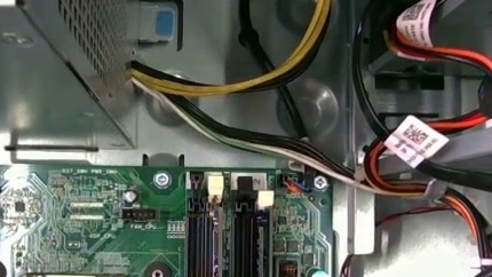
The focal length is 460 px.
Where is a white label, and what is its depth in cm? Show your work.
Location: (414, 141)
Endpoints: (397, 127), (433, 155)
Apparent size = sqrt((433 - 397)^2 + (155 - 127)^2) = 46 px
Actual size: about 1.4 cm
Distance = focal length * actual size / apparent size = 460 * 1.4 / 46 = 14.0 cm
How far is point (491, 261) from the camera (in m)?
0.168
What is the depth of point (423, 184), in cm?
18.9
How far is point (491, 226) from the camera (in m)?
0.180
